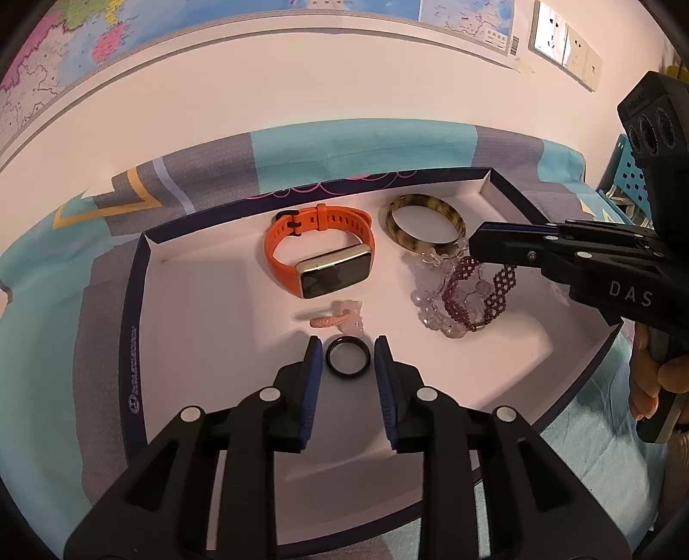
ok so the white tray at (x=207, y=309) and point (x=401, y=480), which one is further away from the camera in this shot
The white tray at (x=207, y=309).
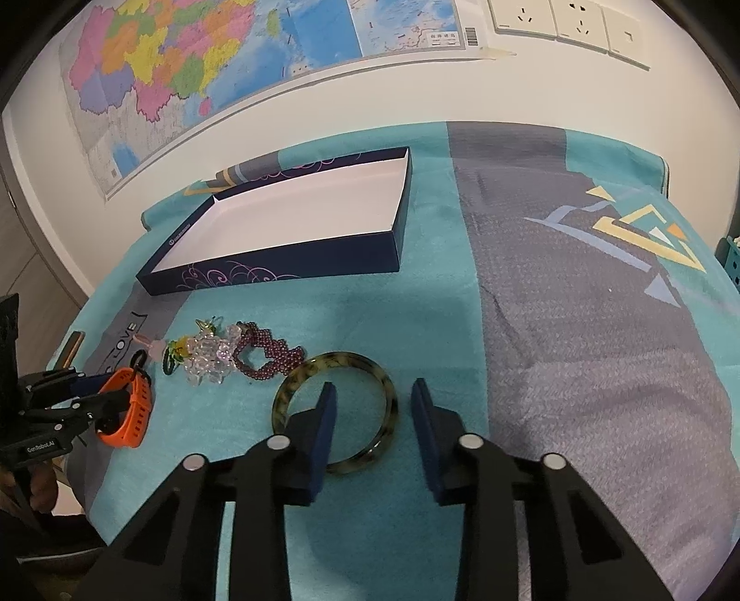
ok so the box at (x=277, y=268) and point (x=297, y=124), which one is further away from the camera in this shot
Point (x=297, y=124).
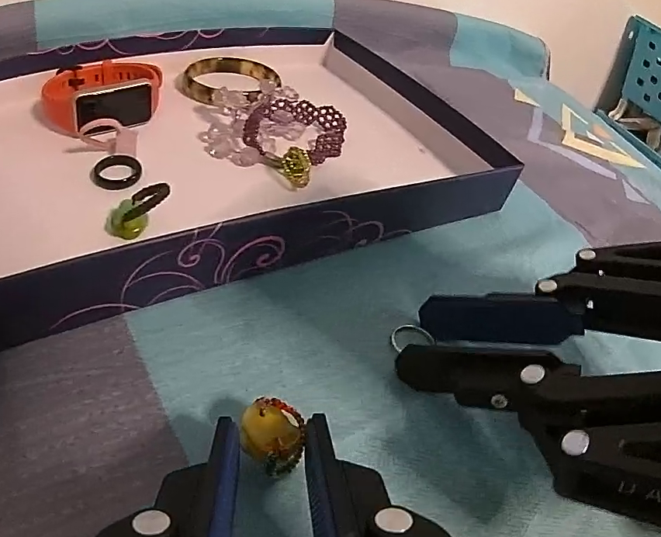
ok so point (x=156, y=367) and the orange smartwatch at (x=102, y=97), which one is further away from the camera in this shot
The orange smartwatch at (x=102, y=97).
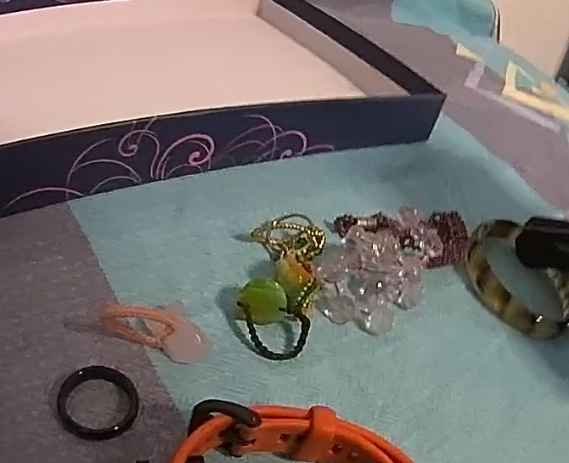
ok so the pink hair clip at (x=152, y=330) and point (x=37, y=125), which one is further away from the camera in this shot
Point (x=37, y=125).
